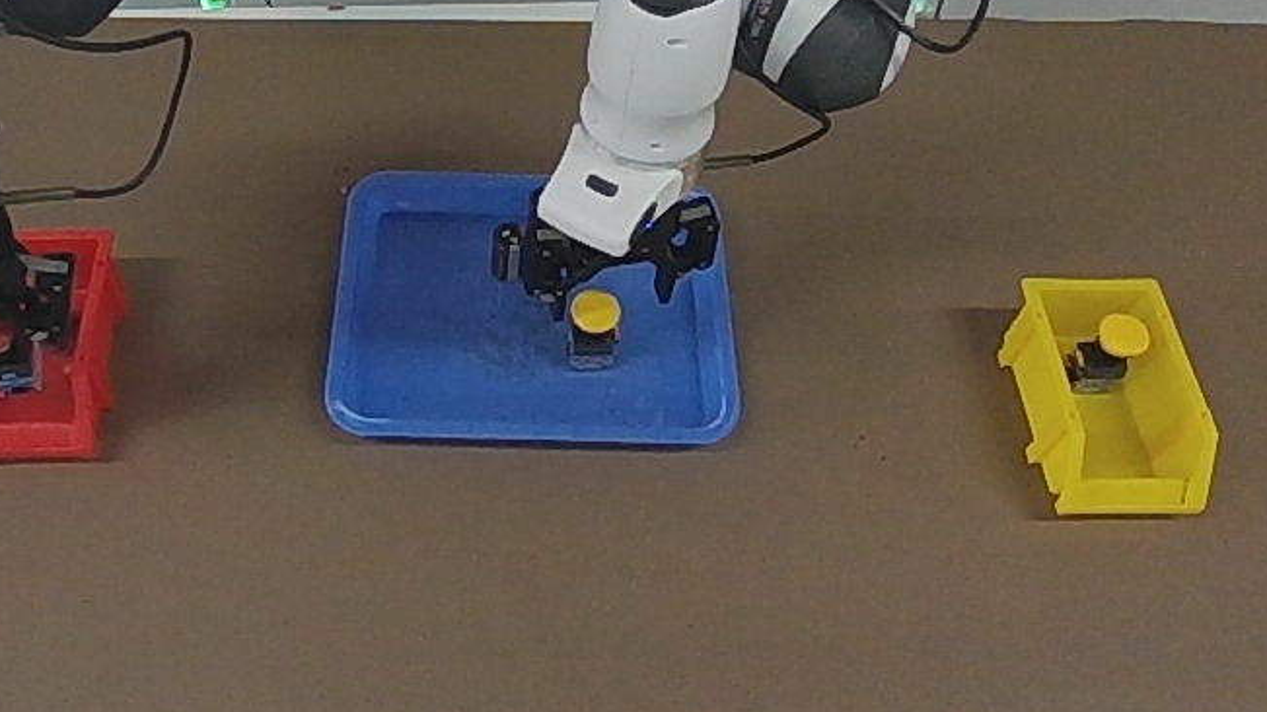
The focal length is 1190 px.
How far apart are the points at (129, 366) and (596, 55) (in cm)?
50.8
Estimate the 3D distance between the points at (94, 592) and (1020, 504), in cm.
71.4
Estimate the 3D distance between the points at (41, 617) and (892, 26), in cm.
71.9
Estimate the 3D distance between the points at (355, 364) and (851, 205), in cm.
48.3
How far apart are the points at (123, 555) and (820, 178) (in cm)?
69.9
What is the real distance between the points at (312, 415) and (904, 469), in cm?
47.9
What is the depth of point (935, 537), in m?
0.924
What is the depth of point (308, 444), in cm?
96.3
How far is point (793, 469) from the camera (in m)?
0.956
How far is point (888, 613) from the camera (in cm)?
89.0
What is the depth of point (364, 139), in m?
1.147
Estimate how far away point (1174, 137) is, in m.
1.172
